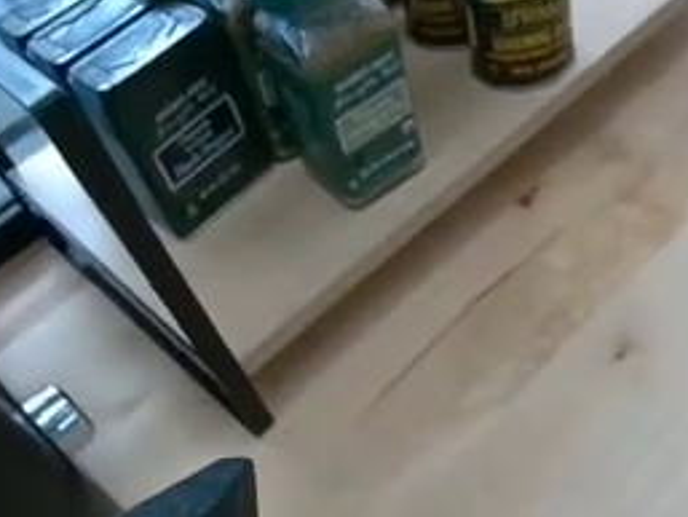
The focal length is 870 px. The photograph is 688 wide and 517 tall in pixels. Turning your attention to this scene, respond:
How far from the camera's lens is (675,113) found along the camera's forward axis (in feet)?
1.449

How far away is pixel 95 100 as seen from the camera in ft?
1.122

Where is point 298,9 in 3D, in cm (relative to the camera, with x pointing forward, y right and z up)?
(31.6, -1.5, 8.7)

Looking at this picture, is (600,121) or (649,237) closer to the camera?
(649,237)

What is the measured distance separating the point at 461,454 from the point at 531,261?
10.4 centimetres

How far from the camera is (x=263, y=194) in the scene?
40.3 centimetres

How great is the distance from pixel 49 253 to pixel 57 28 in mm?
146

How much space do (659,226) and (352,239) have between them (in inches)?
5.65

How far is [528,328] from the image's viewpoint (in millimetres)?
373

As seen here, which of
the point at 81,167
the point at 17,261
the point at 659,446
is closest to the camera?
the point at 81,167

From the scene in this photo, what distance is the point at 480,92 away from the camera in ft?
1.361

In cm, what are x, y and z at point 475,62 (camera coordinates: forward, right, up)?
(41.6, 6.2, 9.1)

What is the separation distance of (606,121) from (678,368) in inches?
6.17

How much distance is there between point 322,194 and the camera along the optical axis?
0.394 meters

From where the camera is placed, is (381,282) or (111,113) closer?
(111,113)

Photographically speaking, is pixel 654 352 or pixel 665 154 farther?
pixel 665 154

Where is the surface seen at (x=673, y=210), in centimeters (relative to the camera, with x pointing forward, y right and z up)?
(39.9, 15.4, 2.2)

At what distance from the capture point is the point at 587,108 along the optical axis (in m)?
0.459

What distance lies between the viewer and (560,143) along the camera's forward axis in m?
0.446

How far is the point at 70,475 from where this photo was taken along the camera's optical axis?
0.297 m

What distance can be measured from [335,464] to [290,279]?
78 mm

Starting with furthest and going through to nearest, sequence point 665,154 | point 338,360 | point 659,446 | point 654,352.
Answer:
point 665,154 → point 338,360 → point 654,352 → point 659,446

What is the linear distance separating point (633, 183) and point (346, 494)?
0.205m
